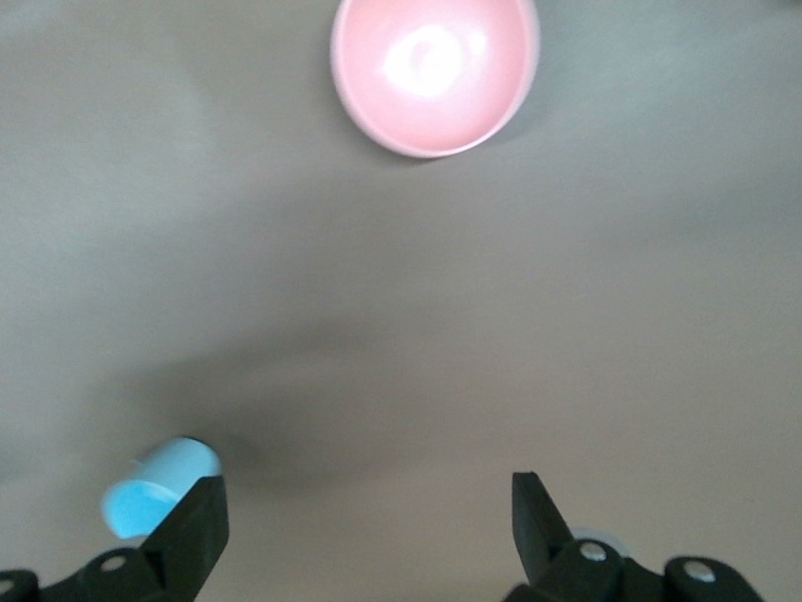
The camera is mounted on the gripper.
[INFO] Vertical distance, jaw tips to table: 28.1 centimeters.
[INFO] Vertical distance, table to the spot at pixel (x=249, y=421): 0.0 centimeters.
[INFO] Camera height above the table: 41.6 centimeters.
